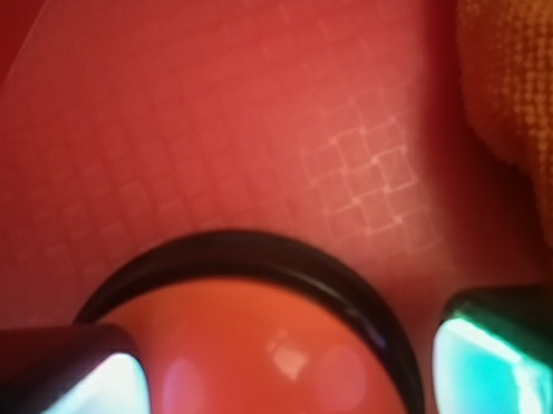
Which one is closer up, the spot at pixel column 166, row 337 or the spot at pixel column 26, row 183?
the spot at pixel column 166, row 337
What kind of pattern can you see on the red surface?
It has a raised pattern of small interlocking blocks, like a basket weave.
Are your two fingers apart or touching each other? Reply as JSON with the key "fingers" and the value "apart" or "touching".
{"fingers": "apart"}
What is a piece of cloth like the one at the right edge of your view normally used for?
Wiping or drying things
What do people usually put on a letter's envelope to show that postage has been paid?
A stamp
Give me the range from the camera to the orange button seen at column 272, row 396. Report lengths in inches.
2.6 in
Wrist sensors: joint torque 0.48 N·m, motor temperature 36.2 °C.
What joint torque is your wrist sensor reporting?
Your wrist sensor is reporting a joint torque of 0.48 N·m.
